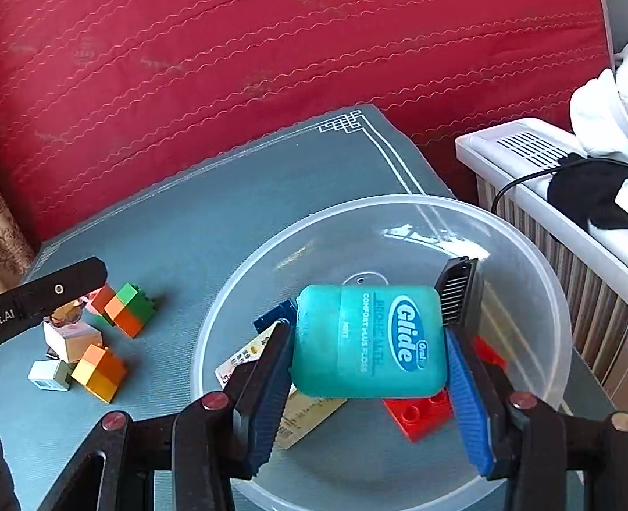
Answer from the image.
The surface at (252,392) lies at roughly 0.083 m from the camera.
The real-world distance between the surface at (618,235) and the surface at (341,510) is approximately 0.416 m.
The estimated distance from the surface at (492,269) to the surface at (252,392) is 0.189 m.
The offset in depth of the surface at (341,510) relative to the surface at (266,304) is -0.135 m.
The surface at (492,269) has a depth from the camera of 0.216 m.
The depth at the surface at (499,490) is 0.130 m.
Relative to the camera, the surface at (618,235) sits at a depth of 0.310 m.
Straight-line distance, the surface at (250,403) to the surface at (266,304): 0.187 m.
